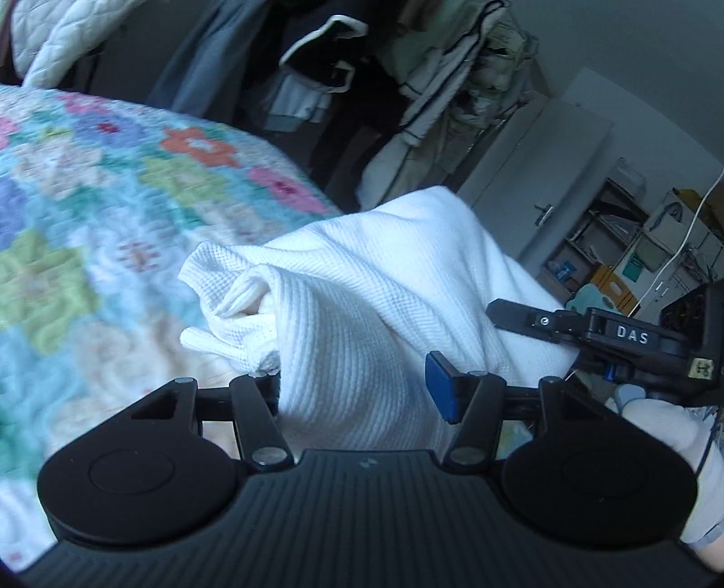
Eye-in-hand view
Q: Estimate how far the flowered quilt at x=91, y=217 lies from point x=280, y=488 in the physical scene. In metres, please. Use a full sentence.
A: distance from point x=280, y=488 to the flowered quilt at x=91, y=217 is roughly 0.37 meters
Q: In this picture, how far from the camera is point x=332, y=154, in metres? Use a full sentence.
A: The range from the camera to point x=332, y=154 is 1.38 meters.
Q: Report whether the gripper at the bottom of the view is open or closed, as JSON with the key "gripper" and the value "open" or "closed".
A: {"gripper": "open"}
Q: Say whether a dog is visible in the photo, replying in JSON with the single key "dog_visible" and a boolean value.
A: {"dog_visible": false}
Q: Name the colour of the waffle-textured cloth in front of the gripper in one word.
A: White
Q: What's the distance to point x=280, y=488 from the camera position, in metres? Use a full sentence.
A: Point x=280, y=488 has a depth from the camera of 0.05 meters.
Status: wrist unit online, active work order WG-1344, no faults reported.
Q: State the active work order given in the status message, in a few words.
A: Work order WG-1344
